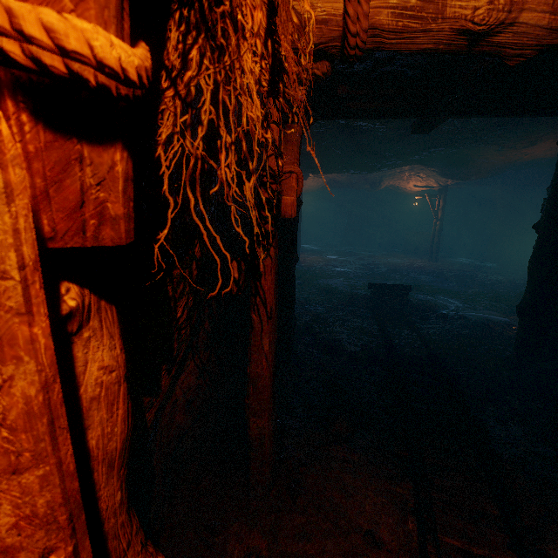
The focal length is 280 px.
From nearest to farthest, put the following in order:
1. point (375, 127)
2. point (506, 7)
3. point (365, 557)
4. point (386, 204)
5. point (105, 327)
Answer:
point (105, 327)
point (506, 7)
point (365, 557)
point (375, 127)
point (386, 204)

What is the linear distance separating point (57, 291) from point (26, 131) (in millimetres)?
306

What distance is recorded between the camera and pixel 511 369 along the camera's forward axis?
4926mm

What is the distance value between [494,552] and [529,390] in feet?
10.5

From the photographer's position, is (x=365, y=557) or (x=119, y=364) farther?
(x=365, y=557)

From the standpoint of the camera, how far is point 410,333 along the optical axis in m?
6.45

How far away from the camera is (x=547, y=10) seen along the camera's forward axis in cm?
147

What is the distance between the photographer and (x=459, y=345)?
19.2 ft

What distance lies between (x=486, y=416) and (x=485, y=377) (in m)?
1.12

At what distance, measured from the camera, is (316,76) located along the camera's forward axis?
6.31 ft

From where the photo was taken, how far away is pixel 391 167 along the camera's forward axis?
11.8 metres

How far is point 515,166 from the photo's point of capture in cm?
1259

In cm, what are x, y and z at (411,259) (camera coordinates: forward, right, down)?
(1870, 885, -132)

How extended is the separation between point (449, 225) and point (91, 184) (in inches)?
1056

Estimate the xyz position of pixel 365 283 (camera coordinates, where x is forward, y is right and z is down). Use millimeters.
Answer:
(11164, 3471, 192)

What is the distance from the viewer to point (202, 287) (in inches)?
89.6

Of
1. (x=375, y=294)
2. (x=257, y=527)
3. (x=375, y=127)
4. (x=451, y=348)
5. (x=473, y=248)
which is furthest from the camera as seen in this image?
(x=473, y=248)

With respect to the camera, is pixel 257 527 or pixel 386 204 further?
pixel 386 204

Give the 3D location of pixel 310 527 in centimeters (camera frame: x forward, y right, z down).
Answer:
(241, 28, 215)

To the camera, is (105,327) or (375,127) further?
(375,127)

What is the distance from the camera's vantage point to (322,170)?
1182cm

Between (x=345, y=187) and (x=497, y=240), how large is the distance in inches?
406

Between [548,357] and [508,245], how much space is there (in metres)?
16.7
